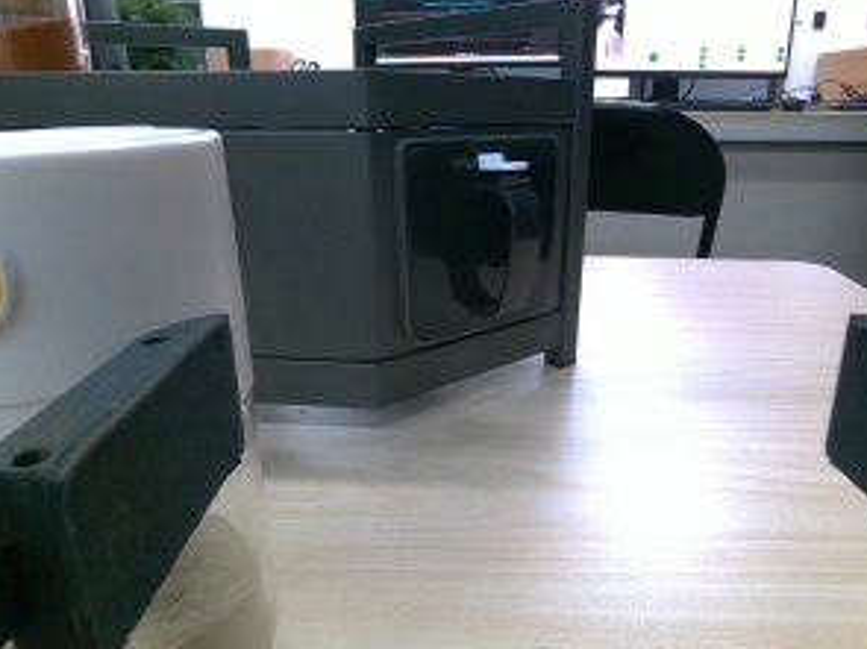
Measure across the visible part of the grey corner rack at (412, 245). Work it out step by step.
True size ≈ 14.2 cm
Edge pixels: (226, 72), (260, 400)
Size in pixels = √((260 - 226)² + (400 - 72)²) = 330 px
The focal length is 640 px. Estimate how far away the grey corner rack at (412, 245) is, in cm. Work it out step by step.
Depth = focal length × true size / size in pixels = 640 × 14.2 / 330 = 27.5 cm
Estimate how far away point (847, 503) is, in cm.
24.8
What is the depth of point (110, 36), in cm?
40.4
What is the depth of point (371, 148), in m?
0.256
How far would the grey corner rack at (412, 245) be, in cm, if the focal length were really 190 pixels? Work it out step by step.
Depth = focal length × true size / size in pixels = 190 × 14.2 / 330 = 8.2 cm
